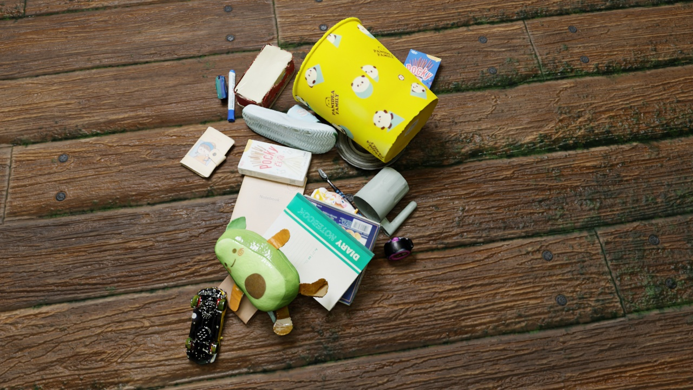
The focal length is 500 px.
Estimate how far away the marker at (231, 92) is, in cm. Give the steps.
Edges: (231, 69), (231, 122)
Actual span across the view ≈ 13.2 cm
Span in pixels = 122 - 69 = 53 px
Distance from the camera = focal length · actual span / span in pixels = 500 · 13.2 / 53 = 124.5 cm
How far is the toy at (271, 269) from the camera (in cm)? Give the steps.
Edges: (239, 216), (323, 297)
Actual span across the view ≈ 23.3 cm
Span in pixels = √((323 - 239)² + (297 - 216)²) = 117 px
Distance from the camera = focal length · actual span / span in pixels = 500 · 23.3 / 117 = 99.6 cm
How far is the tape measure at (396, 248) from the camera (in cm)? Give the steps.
Edges: (383, 248), (412, 248)
Actual span across the view ≈ 6.3 cm
Span in pixels = 412 - 383 = 29 px
Distance from the camera = focal length · actual span / span in pixels = 500 · 6.3 / 29 = 108.6 cm
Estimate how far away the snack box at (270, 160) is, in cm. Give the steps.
Edges: (241, 155), (308, 170)
Actual span across the view ≈ 15.9 cm
Span in pixels = √((308 - 241)² + (170 - 155)²) = 69 px
Distance from the camera = focal length · actual span / span in pixels = 500 · 15.9 / 69 = 115.2 cm
